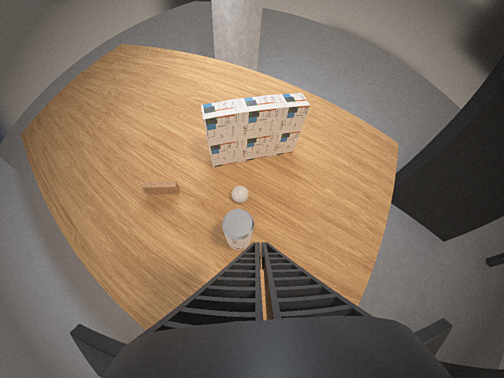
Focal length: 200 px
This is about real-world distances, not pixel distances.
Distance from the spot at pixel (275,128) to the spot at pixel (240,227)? 0.242 m
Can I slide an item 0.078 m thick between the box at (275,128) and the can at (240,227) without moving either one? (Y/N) Y
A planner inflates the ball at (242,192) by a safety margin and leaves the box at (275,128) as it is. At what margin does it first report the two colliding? 0.078 m
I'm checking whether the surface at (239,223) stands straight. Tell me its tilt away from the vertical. 90°
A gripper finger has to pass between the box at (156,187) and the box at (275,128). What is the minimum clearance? 0.101 m
